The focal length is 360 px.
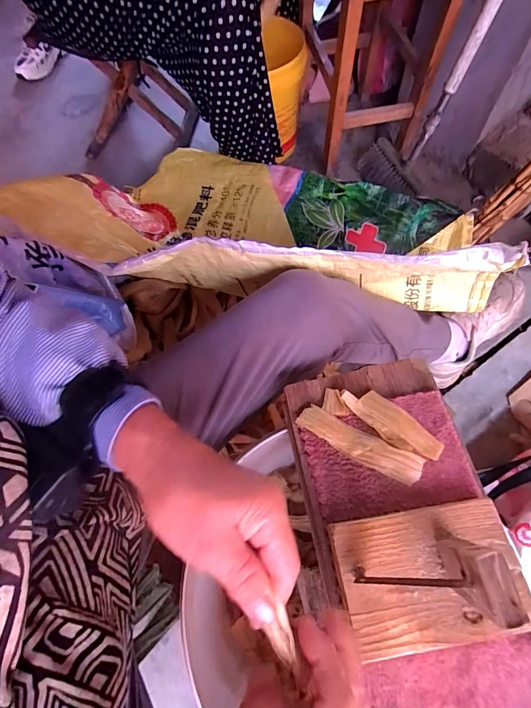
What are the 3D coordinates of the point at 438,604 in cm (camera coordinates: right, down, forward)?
(13.2, 19.0, 28.9)

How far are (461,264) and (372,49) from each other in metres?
0.921

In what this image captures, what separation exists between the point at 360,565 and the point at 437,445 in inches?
4.98

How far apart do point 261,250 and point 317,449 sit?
0.742ft

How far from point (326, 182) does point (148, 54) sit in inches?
16.50

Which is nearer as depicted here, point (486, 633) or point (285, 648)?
point (285, 648)

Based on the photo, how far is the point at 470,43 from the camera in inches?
23.20

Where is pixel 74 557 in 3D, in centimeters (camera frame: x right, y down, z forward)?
(-14.6, 15.3, 28.8)

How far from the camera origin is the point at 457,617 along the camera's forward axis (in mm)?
285

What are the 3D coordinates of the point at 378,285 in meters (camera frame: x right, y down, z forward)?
(0.169, -0.105, 0.527)

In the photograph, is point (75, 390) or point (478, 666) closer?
point (75, 390)

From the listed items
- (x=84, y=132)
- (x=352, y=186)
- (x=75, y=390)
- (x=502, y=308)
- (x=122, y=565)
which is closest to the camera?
(x=75, y=390)

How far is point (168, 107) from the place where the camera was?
1.000m

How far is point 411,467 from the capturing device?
1.097 ft

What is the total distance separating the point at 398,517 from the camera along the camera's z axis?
316mm

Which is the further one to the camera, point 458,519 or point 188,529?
point 458,519

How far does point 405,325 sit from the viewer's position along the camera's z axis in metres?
0.537

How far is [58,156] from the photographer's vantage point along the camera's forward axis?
101.1 cm

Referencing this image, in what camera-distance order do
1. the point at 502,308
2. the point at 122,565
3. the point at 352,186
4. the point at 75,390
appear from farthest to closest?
the point at 352,186 > the point at 502,308 > the point at 122,565 > the point at 75,390

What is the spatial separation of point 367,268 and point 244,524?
31.8 centimetres

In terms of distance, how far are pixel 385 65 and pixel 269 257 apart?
3.008 ft

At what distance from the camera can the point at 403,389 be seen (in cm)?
38.0

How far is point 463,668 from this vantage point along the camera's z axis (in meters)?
0.286
